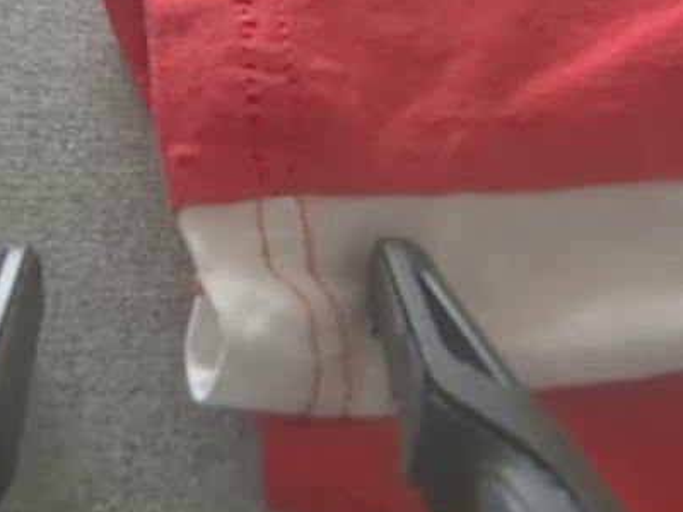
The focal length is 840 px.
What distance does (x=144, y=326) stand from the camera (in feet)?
0.41

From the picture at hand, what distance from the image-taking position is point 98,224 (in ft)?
0.42

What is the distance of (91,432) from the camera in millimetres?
115

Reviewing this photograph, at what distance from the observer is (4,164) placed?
0.13 metres
